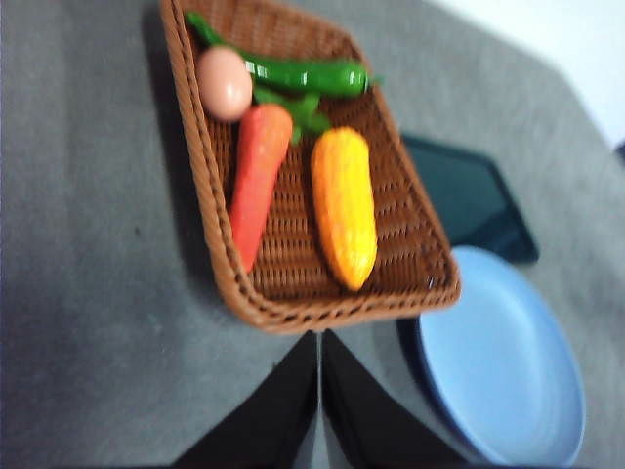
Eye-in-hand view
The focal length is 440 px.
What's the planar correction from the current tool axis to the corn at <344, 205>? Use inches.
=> right: 0.7 / down: 0.9
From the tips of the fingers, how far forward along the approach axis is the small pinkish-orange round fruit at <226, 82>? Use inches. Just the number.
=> 9.5
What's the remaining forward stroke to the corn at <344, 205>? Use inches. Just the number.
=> 8.2
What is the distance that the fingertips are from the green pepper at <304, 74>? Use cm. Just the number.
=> 32.0
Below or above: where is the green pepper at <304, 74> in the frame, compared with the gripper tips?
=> above
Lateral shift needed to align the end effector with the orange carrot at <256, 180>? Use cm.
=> left: 4.5
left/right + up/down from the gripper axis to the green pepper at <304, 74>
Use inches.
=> left: 0.6 / up: 2.6
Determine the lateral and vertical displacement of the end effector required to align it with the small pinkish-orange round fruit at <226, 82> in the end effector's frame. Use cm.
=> left: 7.0 / up: 6.2
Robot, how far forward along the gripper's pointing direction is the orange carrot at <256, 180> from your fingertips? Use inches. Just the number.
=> 7.7
